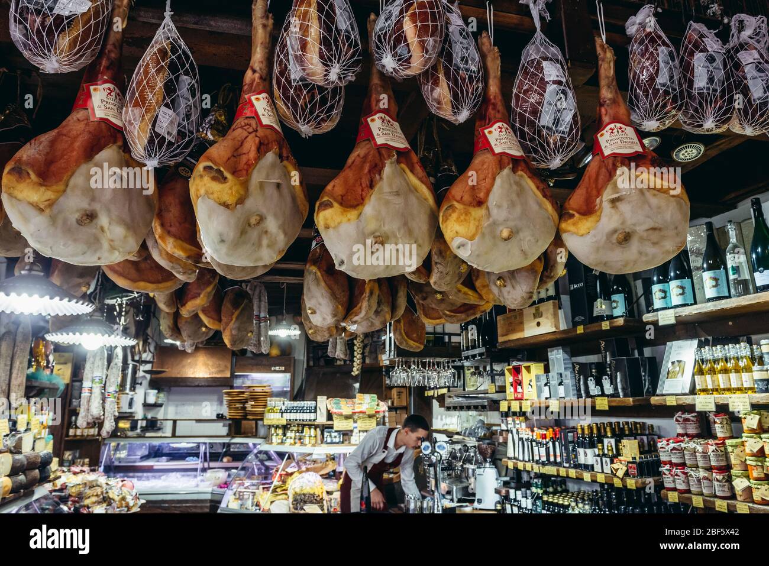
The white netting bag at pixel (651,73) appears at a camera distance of 141.4 cm.
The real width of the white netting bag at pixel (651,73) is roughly 12.6 cm.
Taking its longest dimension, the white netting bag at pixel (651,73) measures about 30.9 cm.
